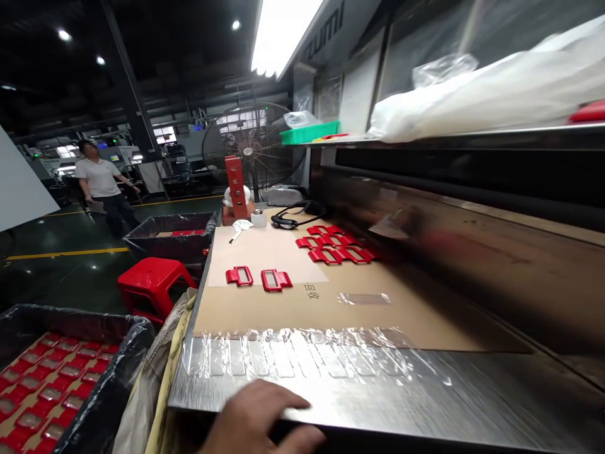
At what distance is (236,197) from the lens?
0.86 m

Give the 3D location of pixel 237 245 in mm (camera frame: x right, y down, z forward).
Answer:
(-229, 96, 734)

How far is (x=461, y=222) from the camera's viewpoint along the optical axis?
1.877 feet

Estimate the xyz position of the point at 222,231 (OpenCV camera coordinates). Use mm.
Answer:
(-337, 28, 861)

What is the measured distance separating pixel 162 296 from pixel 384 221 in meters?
1.04

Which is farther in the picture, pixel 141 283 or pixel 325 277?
pixel 141 283

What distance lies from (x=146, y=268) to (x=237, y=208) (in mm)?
790

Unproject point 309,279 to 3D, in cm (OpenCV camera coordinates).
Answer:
(1.2, 18.8, 60.4)

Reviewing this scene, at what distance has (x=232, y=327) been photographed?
0.41 metres

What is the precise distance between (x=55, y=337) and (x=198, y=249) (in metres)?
0.87

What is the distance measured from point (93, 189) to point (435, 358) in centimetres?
314.0

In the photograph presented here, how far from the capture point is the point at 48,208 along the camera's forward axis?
0.98m

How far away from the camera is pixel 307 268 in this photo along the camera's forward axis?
64.9cm

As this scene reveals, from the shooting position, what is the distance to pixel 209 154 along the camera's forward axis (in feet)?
12.22

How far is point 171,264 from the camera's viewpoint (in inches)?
40.82

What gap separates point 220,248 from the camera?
2.325ft

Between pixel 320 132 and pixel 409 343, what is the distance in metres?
0.85

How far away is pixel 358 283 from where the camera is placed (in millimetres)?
618

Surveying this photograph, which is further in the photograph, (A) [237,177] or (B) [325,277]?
(A) [237,177]

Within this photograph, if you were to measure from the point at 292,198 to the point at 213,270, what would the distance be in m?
0.73
